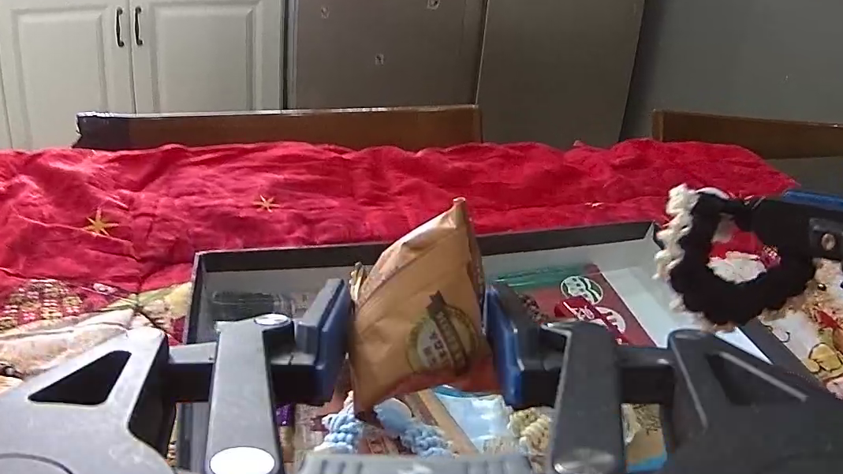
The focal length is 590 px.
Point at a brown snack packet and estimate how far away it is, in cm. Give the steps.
Pixel: (415, 305)
Opposite edges: (353, 311), (482, 296)
Size in the image = √((482 − 353)² + (311 − 296)²) = 130 px
Actual size ≈ 3.1 cm
Depth = focal length × actual size ÷ size in the image = 590 × 3.1 ÷ 130 = 14.1 cm
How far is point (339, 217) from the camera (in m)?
0.449
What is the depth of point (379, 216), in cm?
45.6
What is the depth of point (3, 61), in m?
1.445
